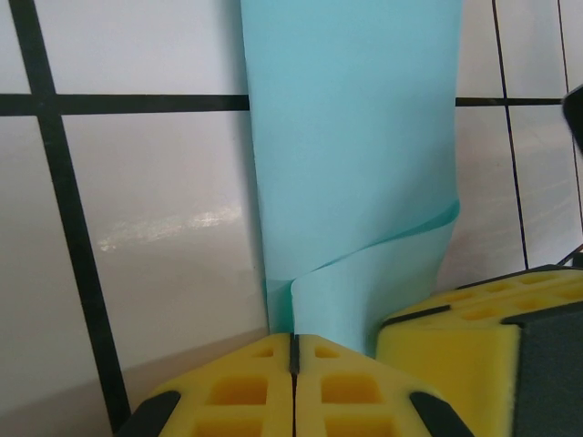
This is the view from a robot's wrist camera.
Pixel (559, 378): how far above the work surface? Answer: 2.0 inches
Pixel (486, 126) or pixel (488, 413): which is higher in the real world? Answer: pixel (488, 413)
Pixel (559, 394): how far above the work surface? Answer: 2.0 inches
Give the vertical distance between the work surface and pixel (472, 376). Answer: 1.4 inches
